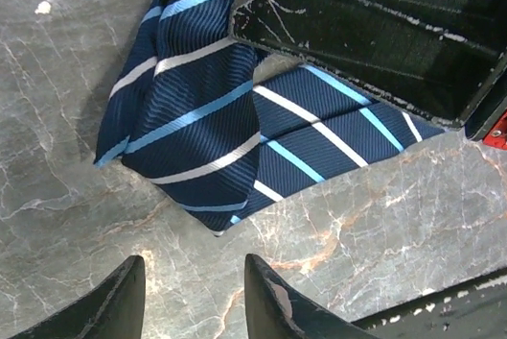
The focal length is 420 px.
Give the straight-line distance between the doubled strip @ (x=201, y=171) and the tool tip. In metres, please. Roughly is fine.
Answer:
0.03 m
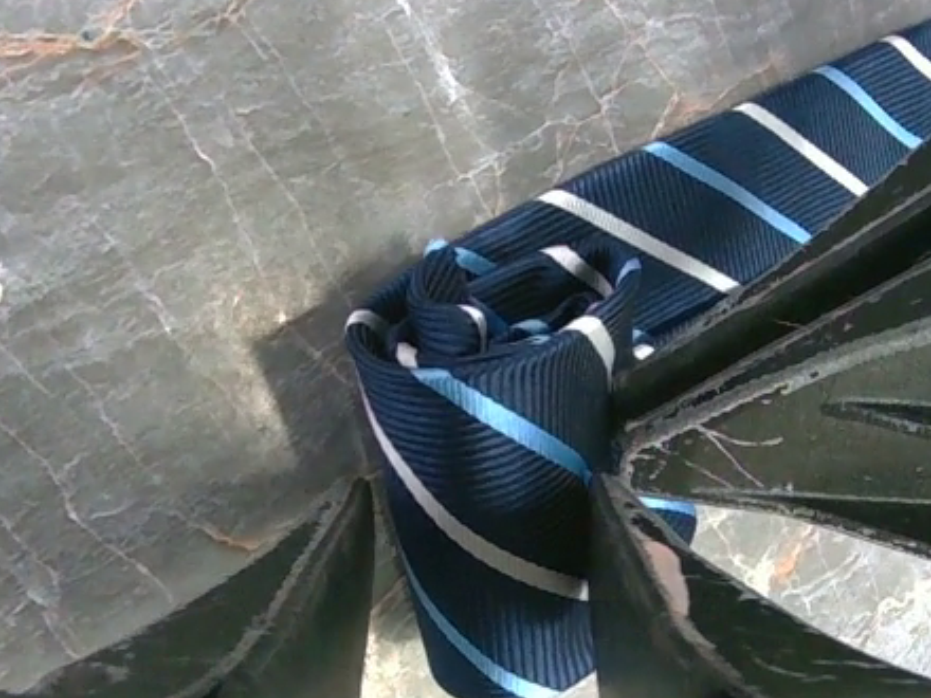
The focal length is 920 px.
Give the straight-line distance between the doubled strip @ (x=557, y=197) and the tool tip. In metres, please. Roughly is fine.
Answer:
0.06 m
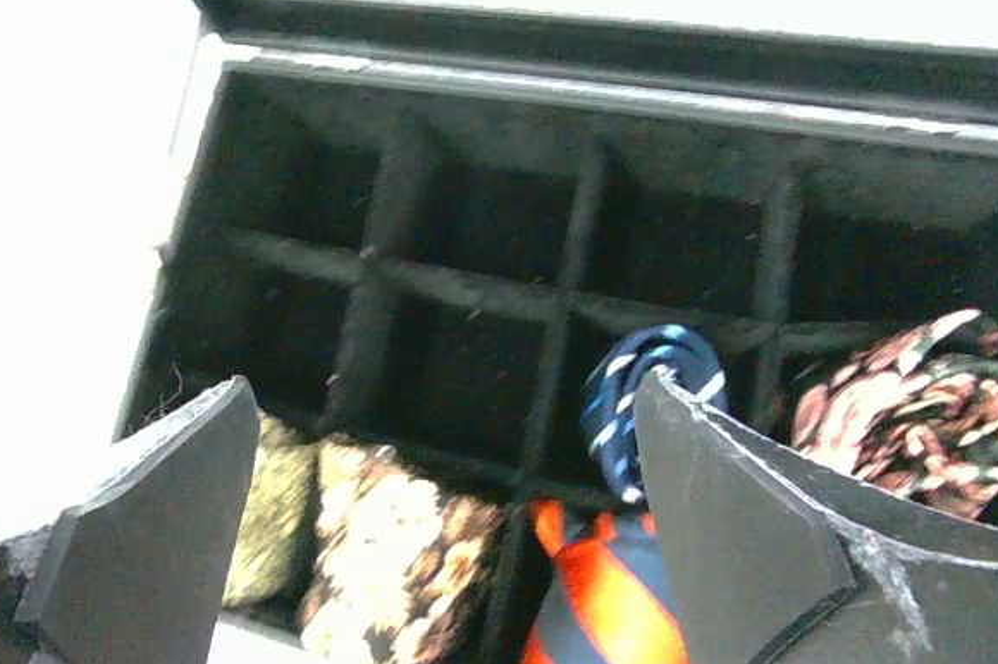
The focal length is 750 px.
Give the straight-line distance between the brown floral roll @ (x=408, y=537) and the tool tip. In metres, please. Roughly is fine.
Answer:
0.13 m
